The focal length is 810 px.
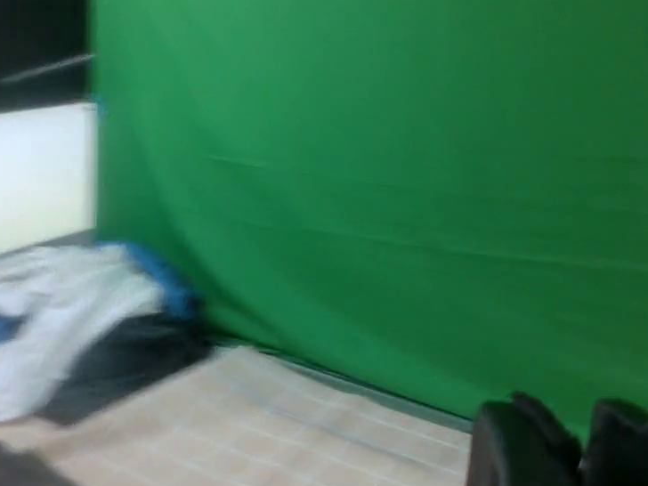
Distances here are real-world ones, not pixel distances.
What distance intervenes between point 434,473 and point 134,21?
0.631 meters

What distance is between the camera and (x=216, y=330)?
97.1cm

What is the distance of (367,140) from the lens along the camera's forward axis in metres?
0.810

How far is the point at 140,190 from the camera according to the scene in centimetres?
102.0

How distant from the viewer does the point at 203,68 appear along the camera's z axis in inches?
36.31

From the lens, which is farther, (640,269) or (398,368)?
(398,368)

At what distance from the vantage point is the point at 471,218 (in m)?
0.765

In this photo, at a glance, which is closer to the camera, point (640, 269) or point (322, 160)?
point (640, 269)

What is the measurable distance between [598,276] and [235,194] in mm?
408

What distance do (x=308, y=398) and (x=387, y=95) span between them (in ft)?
1.019

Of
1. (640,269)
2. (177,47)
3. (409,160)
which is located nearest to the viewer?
(640,269)

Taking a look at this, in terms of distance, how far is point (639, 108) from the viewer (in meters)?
0.665

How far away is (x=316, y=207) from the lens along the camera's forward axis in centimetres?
86.4

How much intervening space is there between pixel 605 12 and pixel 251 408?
475 millimetres

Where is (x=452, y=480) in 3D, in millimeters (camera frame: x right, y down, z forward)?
(108, 202, 696)

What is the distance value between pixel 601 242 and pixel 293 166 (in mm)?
325

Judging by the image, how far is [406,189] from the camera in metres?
0.797

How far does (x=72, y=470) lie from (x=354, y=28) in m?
0.490

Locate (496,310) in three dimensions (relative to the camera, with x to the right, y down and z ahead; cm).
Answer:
(16.0, 6.3, 77.0)

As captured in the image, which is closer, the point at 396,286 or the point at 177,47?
the point at 396,286

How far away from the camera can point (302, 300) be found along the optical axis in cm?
89.7

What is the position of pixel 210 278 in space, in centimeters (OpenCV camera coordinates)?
(-13.8, 4.3, 97.0)

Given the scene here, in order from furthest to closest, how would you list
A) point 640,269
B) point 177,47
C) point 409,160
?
1. point 177,47
2. point 409,160
3. point 640,269
